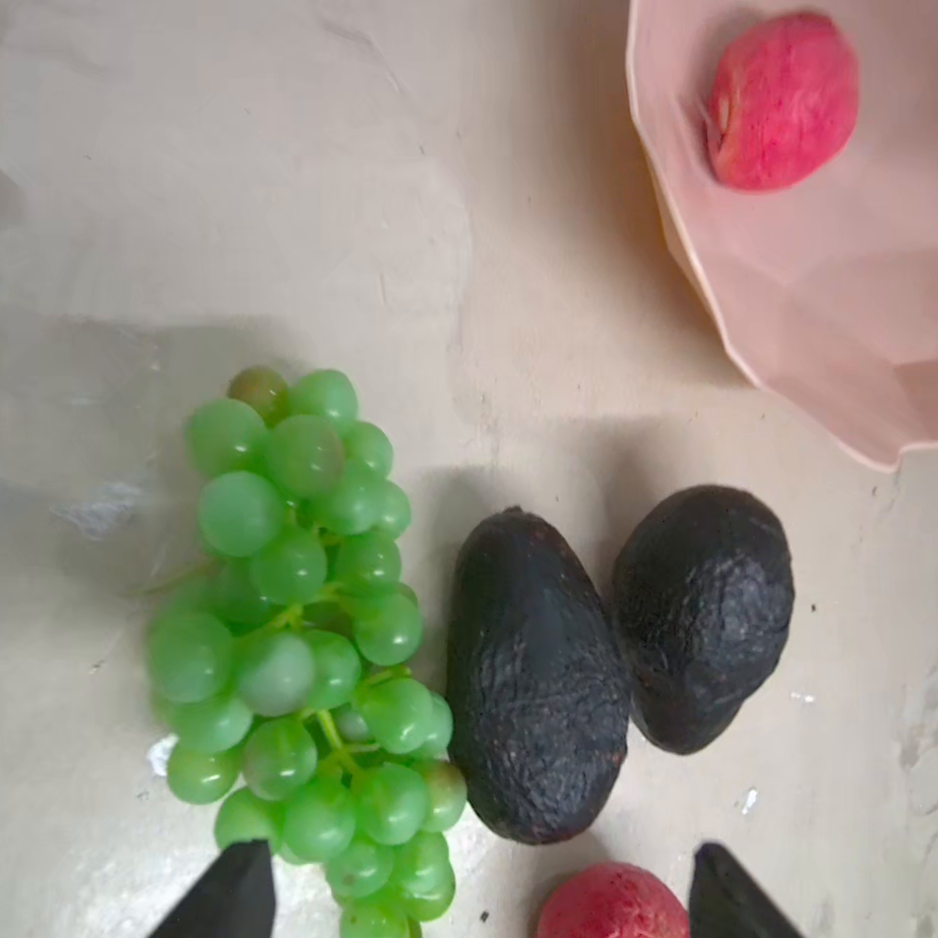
Operator: If the pale-pink scalloped fruit bowl near <876, 281> is the reference, is the dark bumpy avocado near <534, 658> closer to the camera or farther away? Answer in JSON.
Robot: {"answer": "closer"}
Operator: Which direction on screen, down or up, brings the pale-pink scalloped fruit bowl near <876, 281> to the red apple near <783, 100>? Answer in JSON.
Robot: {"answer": "up"}
Operator: Which vertical direction in the frame gets the pale-pink scalloped fruit bowl near <876, 281> over to the dark bumpy avocado? Answer in JSON.
Robot: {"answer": "down"}
Operator: The red apple doesn't move. Which way, right or left, does the dark bumpy avocado need to travel in the image to reach it? Answer in JSON.
Robot: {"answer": "right"}
Operator: one word, left or right: which side of the dark bumpy avocado is the pale-pink scalloped fruit bowl near <876, 281> on in the picture? Answer in JSON.
Robot: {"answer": "right"}
Operator: Is the 3.1 centimeters opening of the gripper too small for the dark bumpy avocado? Answer in JSON.
Robot: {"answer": true}
Operator: In this gripper camera view, is the red apple too wide to fit between fingers that open to 10 centimeters? Answer in JSON.
Robot: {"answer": false}
